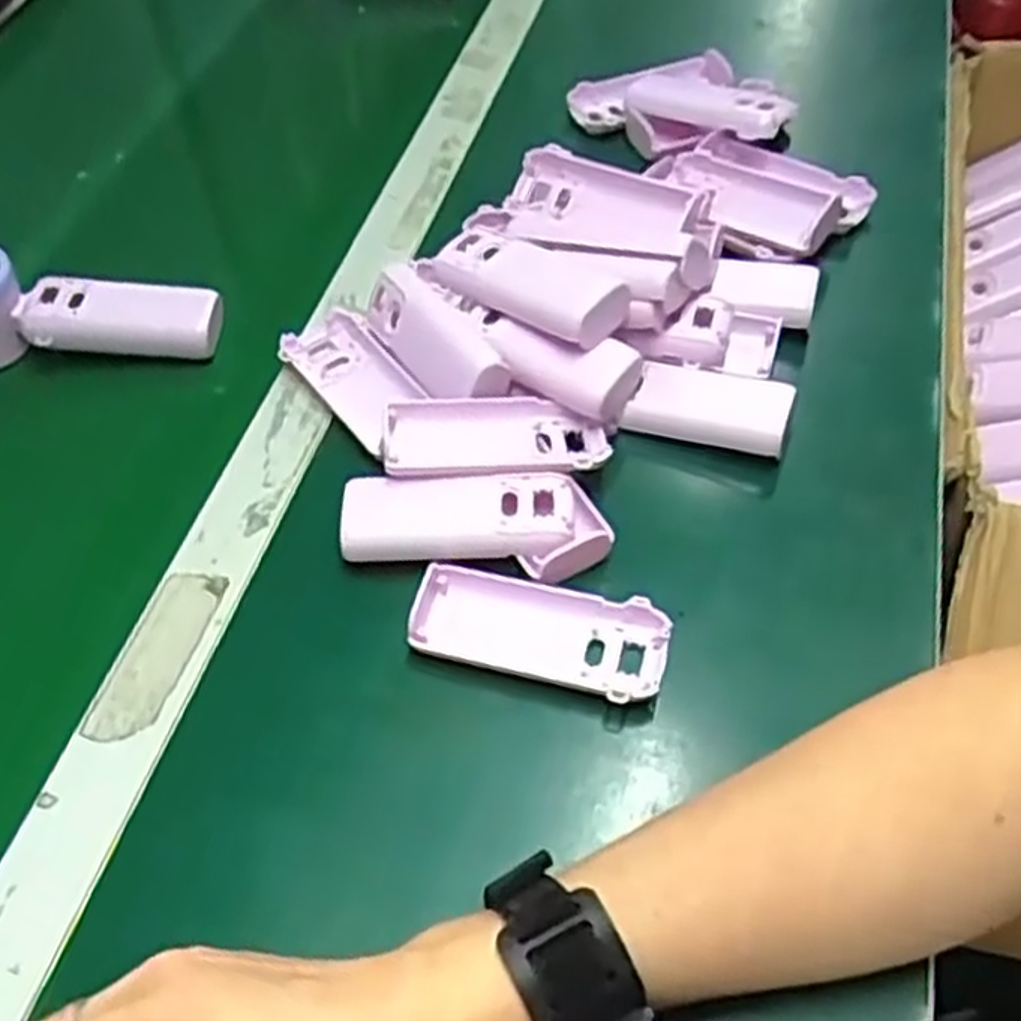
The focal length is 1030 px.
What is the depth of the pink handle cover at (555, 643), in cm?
44.7
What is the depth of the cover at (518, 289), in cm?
52.9
